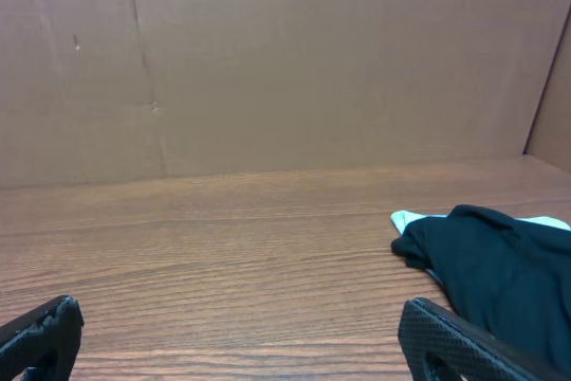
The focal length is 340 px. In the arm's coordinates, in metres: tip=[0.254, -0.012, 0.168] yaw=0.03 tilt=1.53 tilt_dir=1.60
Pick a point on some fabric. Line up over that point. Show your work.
Fabric: pixel (502, 259)
Going straight down, the gripper lands: below the image
Error right in the image: about 0.235 m
Error up in the image: about 0.184 m
Image right, in the arm's axes = (cos(yaw), sin(yaw)) = (cos(0.03), sin(0.03)) = (1.000, 0.030)
Image up, in the arm's axes = (-sin(yaw), cos(yaw)) = (-0.030, 1.000)
Move = error right * image right + error up * image up = 0.235 * (1.000, 0.030) + 0.184 * (-0.030, 1.000) = (0.229, 0.191) m
New position = tip + move = (0.254, -0.012) + (0.229, 0.191) = (0.483, 0.179) m
Length of the move = sqrt(0.229^2 + 0.191^2) = 0.298 m
Already lined up (within 0.02 m)? 0.298 >= 0.02, so no
